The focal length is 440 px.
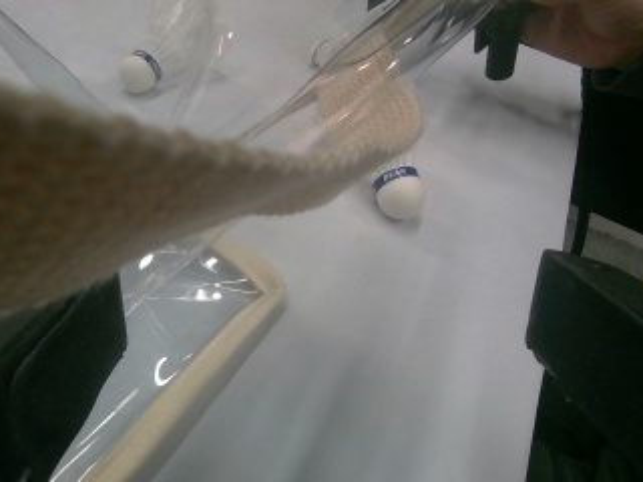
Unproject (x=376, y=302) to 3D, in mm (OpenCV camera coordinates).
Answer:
(25, 28, 203)

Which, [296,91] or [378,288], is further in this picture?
[296,91]

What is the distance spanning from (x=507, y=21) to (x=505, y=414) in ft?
1.020

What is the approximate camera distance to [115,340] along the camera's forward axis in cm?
8.6

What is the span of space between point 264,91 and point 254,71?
0.105 feet

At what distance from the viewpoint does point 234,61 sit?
0.350 metres

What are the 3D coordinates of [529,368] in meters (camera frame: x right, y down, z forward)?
(0.090, 0.056, 0.198)

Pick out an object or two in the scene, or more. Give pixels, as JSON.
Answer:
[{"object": "clear bag", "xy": [185, 332]}, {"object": "beige strap", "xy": [57, 179]}]

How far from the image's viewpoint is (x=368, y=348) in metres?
0.184

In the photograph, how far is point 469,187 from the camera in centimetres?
29.4

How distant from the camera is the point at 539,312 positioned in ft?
0.305

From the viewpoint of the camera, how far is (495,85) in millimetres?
440

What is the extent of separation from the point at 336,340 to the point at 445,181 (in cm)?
15.4

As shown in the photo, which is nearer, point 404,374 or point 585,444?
point 404,374

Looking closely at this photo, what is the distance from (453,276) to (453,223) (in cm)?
4.3

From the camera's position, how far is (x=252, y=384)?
15.9 centimetres

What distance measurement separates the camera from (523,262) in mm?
251

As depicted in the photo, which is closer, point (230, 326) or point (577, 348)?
point (577, 348)
